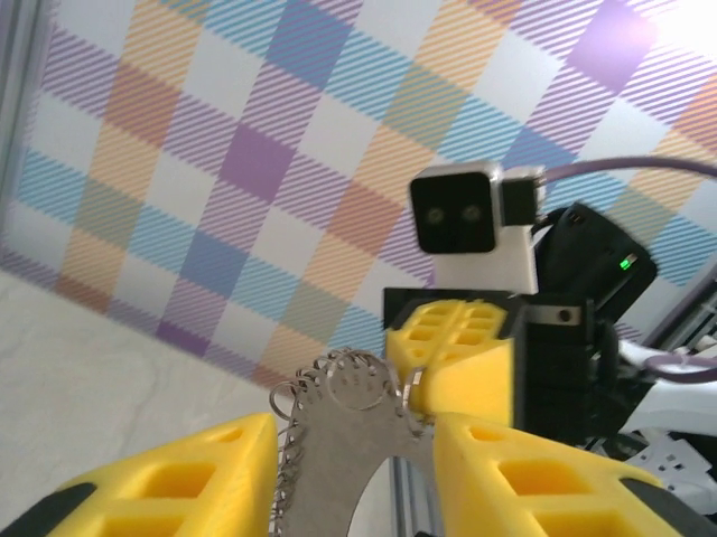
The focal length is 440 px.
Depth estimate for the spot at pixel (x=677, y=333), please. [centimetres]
around 67.3cm
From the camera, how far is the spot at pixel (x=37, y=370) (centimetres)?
around 51.7cm
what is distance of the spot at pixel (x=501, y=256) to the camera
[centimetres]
around 21.8cm
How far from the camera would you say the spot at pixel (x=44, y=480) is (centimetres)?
around 41.9cm
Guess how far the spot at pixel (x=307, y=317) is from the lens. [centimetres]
around 71.5cm
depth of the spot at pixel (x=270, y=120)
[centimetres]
around 60.8cm
